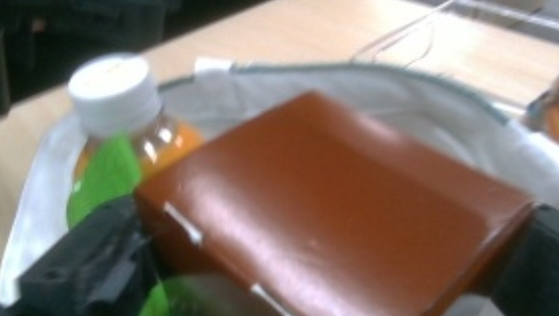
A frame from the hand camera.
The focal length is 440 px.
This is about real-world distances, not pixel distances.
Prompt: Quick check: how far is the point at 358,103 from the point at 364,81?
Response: 14 mm.

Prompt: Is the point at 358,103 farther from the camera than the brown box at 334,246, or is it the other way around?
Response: The point at 358,103.

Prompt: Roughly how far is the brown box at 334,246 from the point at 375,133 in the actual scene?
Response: 30 mm.

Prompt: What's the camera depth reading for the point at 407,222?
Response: 69 mm.

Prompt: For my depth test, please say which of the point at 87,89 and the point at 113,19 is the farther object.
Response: The point at 113,19.

